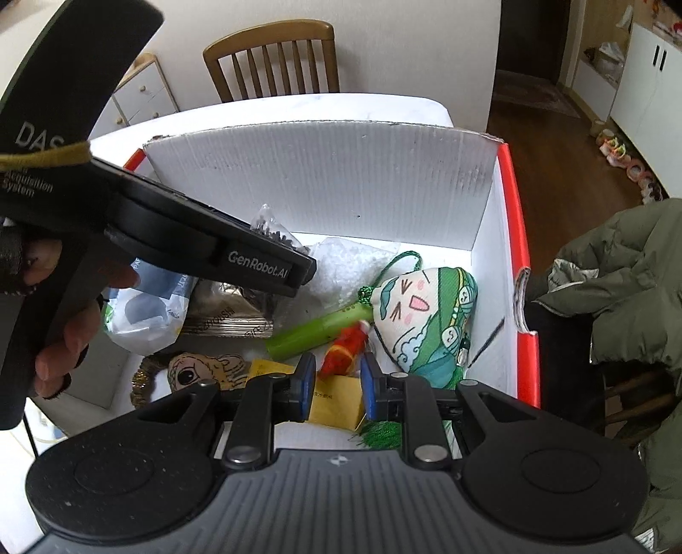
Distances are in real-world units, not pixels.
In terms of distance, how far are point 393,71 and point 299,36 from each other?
35.7 centimetres

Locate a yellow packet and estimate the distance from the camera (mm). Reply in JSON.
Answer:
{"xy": [337, 401], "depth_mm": 168}

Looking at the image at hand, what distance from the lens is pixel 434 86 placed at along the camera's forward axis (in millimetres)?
948

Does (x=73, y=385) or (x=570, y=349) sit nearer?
(x=73, y=385)

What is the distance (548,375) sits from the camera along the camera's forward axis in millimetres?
445

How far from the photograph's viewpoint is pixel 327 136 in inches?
7.34

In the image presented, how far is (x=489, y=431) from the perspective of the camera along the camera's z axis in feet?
0.199

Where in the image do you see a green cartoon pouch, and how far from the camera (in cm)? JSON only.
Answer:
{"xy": [426, 315], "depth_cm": 17.6}

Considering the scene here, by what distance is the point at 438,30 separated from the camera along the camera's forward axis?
2.483 feet

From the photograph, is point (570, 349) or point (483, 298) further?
point (570, 349)

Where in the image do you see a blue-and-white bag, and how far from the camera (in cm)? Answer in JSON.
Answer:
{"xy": [145, 315], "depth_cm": 17.9}

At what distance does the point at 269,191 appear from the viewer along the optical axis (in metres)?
0.237

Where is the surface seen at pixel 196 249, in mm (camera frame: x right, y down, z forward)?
(-43, -11, 91)

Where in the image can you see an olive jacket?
[618,298]

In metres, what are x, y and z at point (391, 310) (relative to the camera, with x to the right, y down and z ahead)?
(0.031, 0.015, 0.184)

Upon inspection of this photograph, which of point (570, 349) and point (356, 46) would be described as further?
point (356, 46)

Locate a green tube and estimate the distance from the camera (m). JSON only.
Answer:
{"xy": [307, 335], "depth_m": 0.207}

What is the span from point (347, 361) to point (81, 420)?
0.591ft

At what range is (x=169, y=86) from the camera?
1.005 m

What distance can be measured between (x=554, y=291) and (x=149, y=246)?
63.1 cm

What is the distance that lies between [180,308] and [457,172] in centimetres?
19.5

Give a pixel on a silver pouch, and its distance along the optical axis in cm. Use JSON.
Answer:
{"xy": [230, 320], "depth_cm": 20.6}

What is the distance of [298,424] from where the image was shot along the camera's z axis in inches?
7.49
